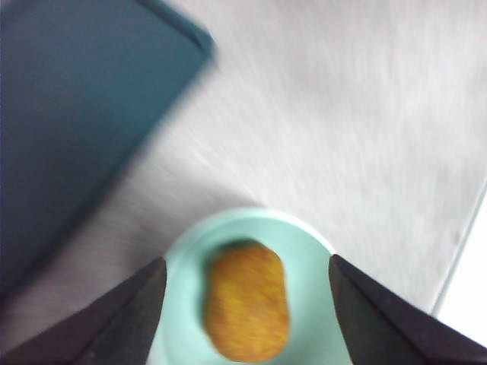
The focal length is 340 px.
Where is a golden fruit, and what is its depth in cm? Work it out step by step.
Pixel: (247, 300)
Edges: (205, 302), (287, 302)
Size in the image = 287 - 205 = 82 px
Actual size ≈ 5.1 cm
Depth = focal length * actual size / size in the image = 340 * 5.1 / 82 = 21.1 cm
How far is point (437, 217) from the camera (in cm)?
29.3
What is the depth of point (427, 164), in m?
0.31
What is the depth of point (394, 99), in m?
0.32
